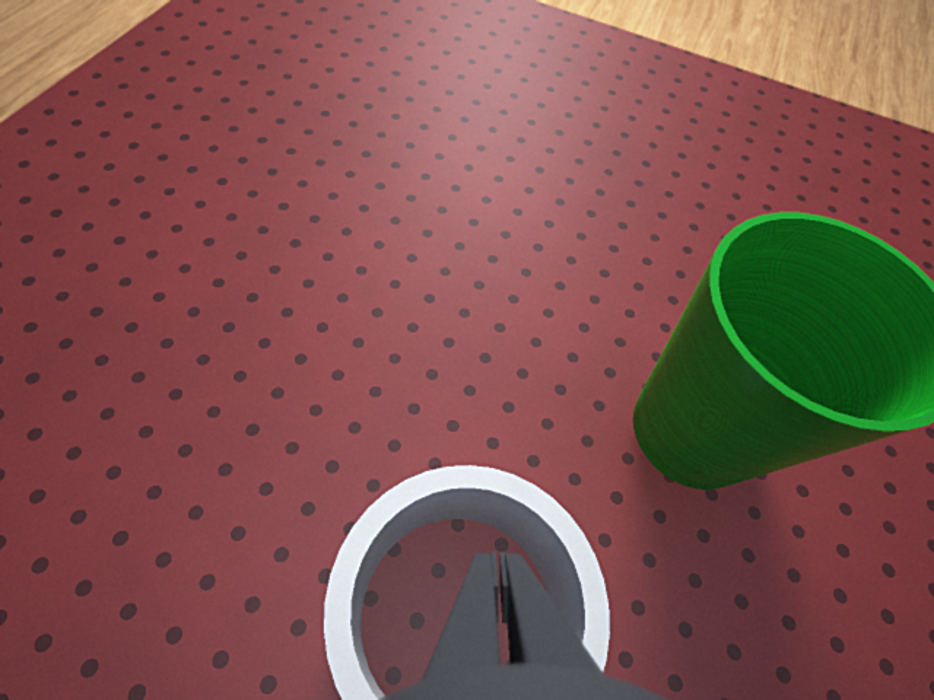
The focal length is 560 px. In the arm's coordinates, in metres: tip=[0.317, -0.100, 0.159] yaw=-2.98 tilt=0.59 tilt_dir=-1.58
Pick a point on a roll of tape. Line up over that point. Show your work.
Roll of tape: at (476, 503)
Where the gripper would land: (468, 600)
Gap right in the image: about 0.000 m
Gap up in the image: about 0.031 m
Image right, in the arm's axes = (cos(yaw), sin(yaw)) = (cos(-2.98), sin(-2.98)) = (-0.987, -0.161)
Image up, in the arm's axes = (-sin(yaw), cos(yaw)) = (0.161, -0.987)
Move = gap right * image right + gap up * image up = 0.000 * (-0.987, -0.161) + 0.031 * (0.161, -0.987) = (0.005, -0.031) m
Goal = tip + move = (0.317, -0.100) + (0.005, -0.031) = (0.322, -0.131) m
Distance to move = sqrt(0.005^2 + (-0.031)^2) = 0.031 m
Lined up before the move (within 0.02 m)? 0.031 >= 0.02, so no
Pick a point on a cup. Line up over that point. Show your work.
Cup: at (809, 336)
Where the gripper would land: (468, 600)
Gap right in the image: about 0.136 m
Gap up in the image: about 0.098 m
Image right, in the arm's axes = (cos(yaw), sin(yaw)) = (cos(-2.98), sin(-2.98)) = (-0.987, -0.161)
Image up, in the arm's axes = (-sin(yaw), cos(yaw)) = (0.161, -0.987)
Move = gap right * image right + gap up * image up = 0.136 * (-0.987, -0.161) + 0.098 * (0.161, -0.987) = (-0.118, -0.119) m
Goal = tip + move = (0.317, -0.100) + (-0.118, -0.119) = (0.199, -0.219) m
Distance to move = sqrt((-0.118)^2 + (-0.119)^2) = 0.168 m
Lined up before the move (within 0.02 m)? 0.168 >= 0.02, so no
